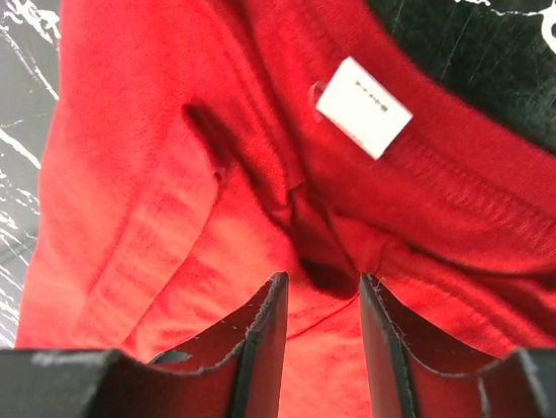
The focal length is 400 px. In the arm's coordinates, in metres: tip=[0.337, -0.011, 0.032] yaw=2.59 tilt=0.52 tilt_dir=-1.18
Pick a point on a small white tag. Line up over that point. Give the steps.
Small white tag: at (354, 101)
Where the gripper would land: (335, 266)
Error right in the picture ≈ 0.008 m
Error up in the picture ≈ 0.066 m
Picture right, in the arm's axes = (cos(yaw), sin(yaw)) = (cos(2.59), sin(2.59)) = (-0.852, 0.524)
Picture up, in the arm's axes = (-sin(yaw), cos(yaw)) = (-0.524, -0.852)
Move = error right × picture right + error up × picture up = 0.008 × (-0.852, 0.524) + 0.066 × (-0.524, -0.852) = (-0.041, -0.052) m
Target = tip + move = (0.337, -0.011) + (-0.041, -0.052) = (0.296, -0.063) m
Distance to move = √((-0.041)² + (-0.052)²) = 0.066 m
Lined up before the move (within 0.02 m)? 0.066 ≥ 0.02, so no
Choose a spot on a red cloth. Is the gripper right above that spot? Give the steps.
Red cloth: at (196, 179)
Where the gripper would land: (335, 266)
Error right in the picture ≈ -0.048 m
Error up in the picture ≈ 0.035 m
Picture right, in the arm's axes = (cos(yaw), sin(yaw)) = (cos(2.59), sin(2.59)) = (-0.852, 0.524)
Picture up, in the arm's axes = (-sin(yaw), cos(yaw)) = (-0.524, -0.852)
Move = error right × picture right + error up × picture up = -0.048 × (-0.852, 0.524) + 0.035 × (-0.524, -0.852) = (0.023, -0.055) m
Target = tip + move = (0.337, -0.011) + (0.023, -0.055) = (0.360, -0.066) m
Distance to move = √(0.023² + (-0.055)²) = 0.060 m
Lined up (within 0.02 m)? 0.060 ≥ 0.02, so no
